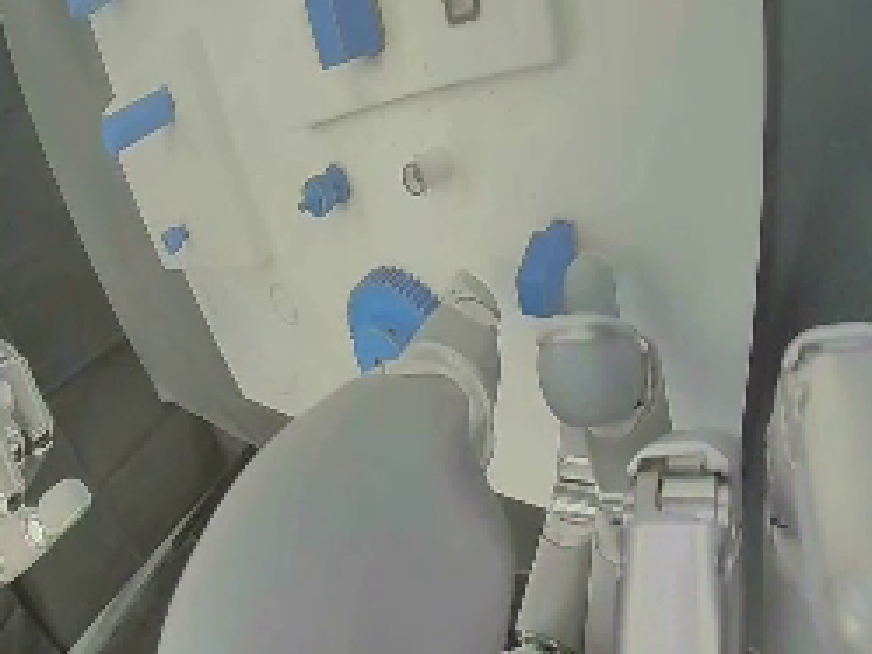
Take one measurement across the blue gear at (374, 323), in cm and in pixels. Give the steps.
Real size ≈ 4.0 cm
Edge pixels: (355, 351), (409, 277)
Apparent size = √((409 − 355)² + (351 − 277)²) = 92 px
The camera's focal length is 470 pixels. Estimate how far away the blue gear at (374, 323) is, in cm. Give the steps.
Distance = focal length × real size / apparent size = 470 × 4.0 / 92 = 20.4 cm
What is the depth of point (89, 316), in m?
0.848
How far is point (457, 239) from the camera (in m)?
0.170
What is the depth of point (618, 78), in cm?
11.2
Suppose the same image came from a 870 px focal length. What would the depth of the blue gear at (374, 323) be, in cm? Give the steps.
Distance = focal length × real size / apparent size = 870 × 4.0 / 92 = 37.8 cm
